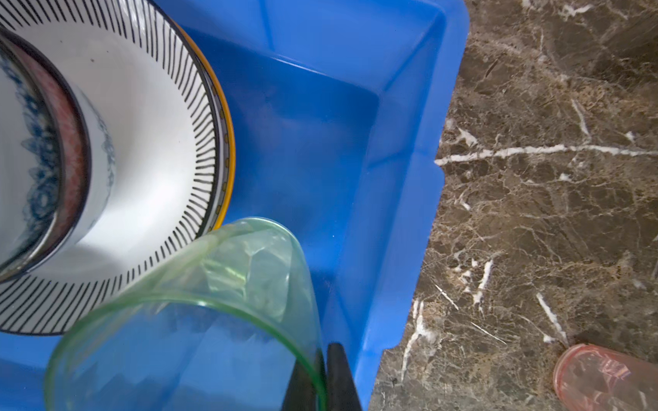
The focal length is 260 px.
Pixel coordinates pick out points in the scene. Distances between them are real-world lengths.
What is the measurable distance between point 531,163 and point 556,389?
0.199 meters

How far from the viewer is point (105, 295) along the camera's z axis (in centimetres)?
15.8

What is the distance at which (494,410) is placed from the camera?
0.790 feet

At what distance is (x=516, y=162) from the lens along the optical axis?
0.236 m

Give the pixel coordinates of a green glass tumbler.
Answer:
(192, 343)

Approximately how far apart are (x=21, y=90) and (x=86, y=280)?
0.119 metres

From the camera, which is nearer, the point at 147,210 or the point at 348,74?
the point at 147,210

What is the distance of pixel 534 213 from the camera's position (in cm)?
23.9

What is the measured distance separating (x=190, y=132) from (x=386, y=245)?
0.462ft

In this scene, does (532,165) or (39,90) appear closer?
(39,90)

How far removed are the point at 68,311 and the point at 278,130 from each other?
0.177 m

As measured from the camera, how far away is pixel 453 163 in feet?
0.756

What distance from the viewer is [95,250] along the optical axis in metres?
0.170

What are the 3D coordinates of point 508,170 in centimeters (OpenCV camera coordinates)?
(15.9, -2.9, 23.5)

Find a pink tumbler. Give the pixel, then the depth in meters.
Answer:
(624, 386), 0.198 meters

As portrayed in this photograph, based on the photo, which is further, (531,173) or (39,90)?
(531,173)

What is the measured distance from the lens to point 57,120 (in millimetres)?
107

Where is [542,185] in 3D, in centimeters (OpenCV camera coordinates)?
(19.1, -1.7, 23.9)

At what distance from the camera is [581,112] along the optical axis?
0.240m
